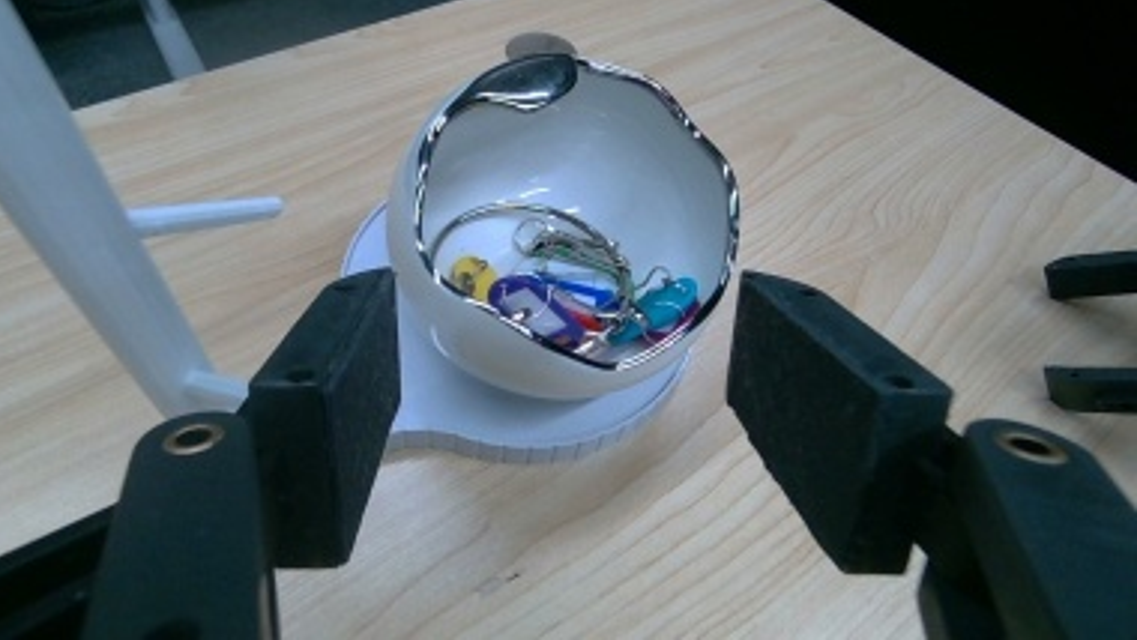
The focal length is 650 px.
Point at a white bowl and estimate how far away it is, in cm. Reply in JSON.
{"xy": [561, 136], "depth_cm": 28.6}
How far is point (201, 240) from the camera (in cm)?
32.7
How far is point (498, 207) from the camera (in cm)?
30.2
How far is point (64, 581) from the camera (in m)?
0.061
